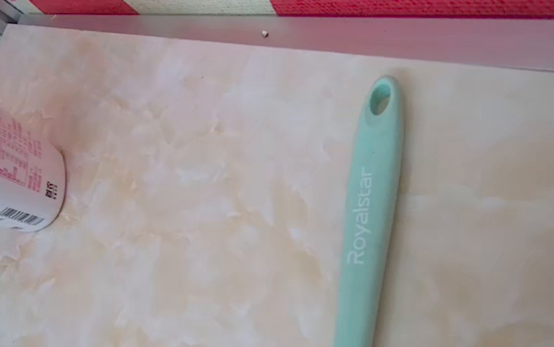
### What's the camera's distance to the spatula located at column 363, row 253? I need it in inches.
6.4

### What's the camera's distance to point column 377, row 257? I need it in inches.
6.4

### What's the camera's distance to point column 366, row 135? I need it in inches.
7.0

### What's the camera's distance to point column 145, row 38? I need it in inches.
12.2

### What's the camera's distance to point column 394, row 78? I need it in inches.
7.6

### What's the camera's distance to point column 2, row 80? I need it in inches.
17.1

